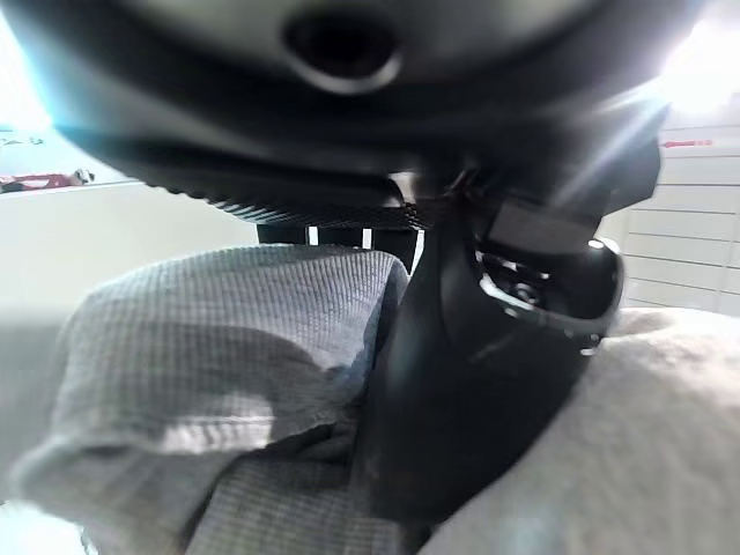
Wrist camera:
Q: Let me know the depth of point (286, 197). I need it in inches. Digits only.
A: 2.5
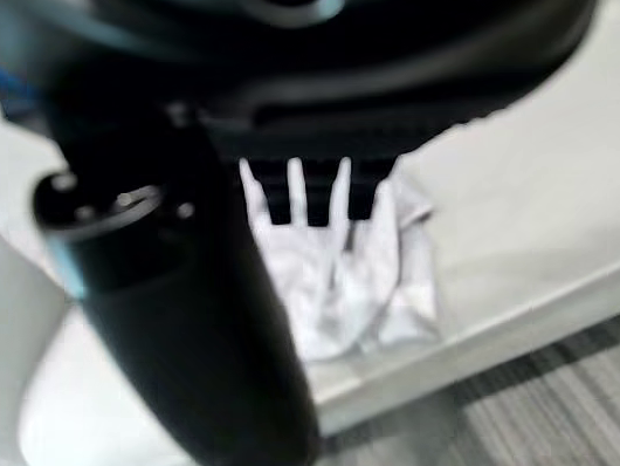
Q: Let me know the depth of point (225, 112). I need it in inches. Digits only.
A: 2.1
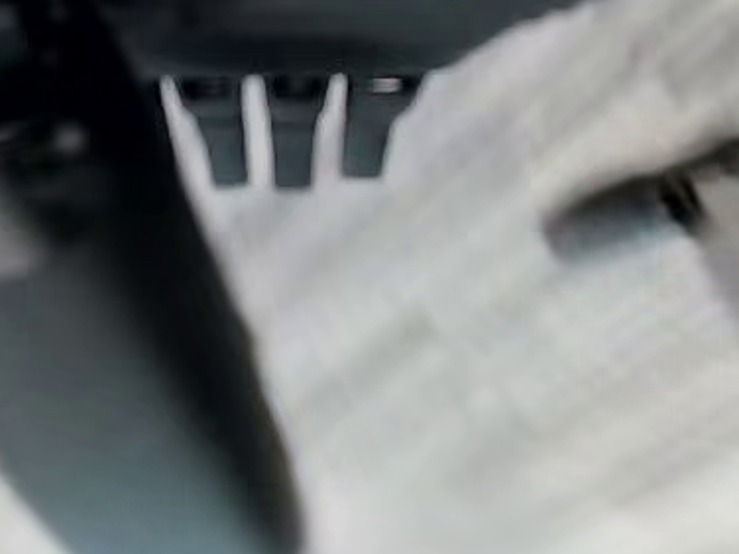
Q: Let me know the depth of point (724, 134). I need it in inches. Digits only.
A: 22.0
